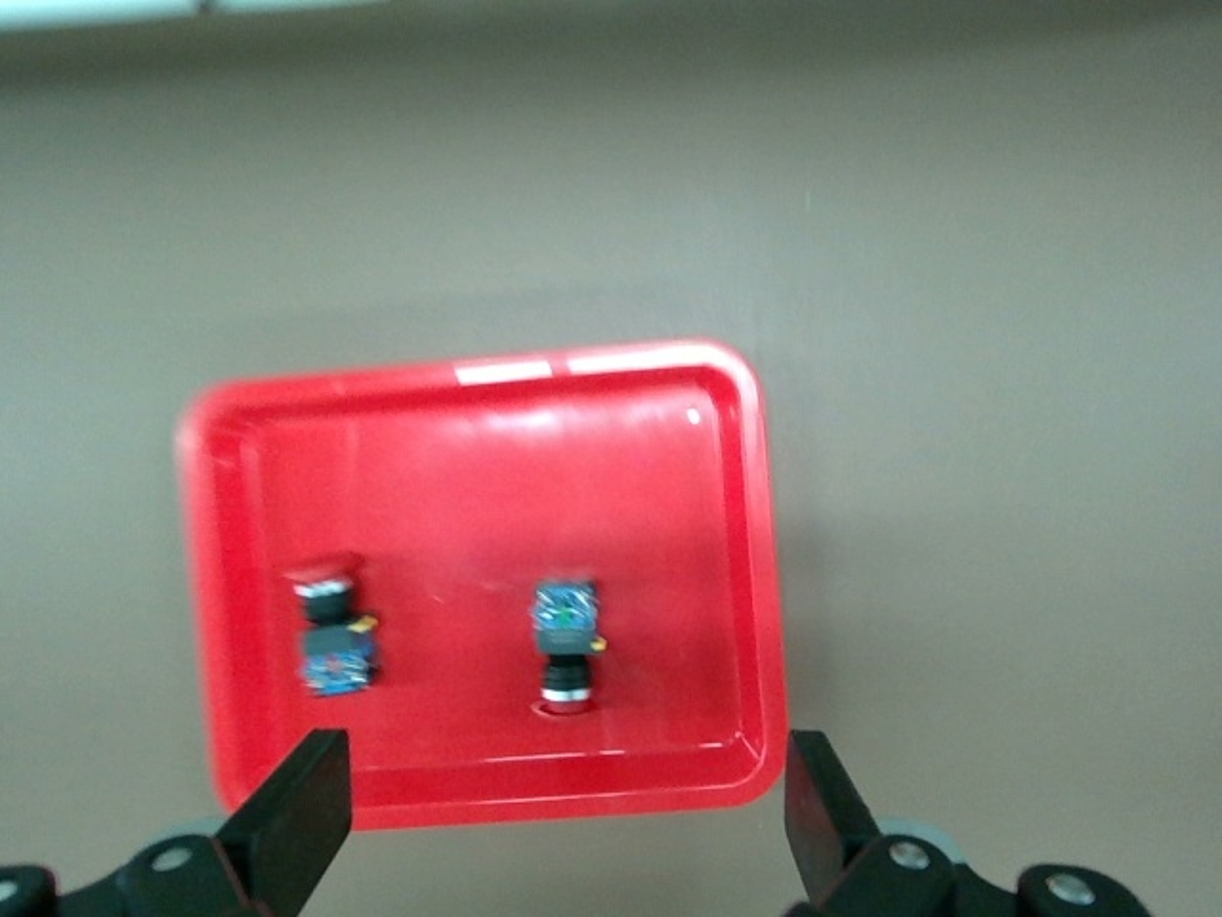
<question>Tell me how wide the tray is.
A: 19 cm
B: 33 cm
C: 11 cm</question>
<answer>B</answer>
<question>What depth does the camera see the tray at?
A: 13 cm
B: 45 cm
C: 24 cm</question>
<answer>B</answer>
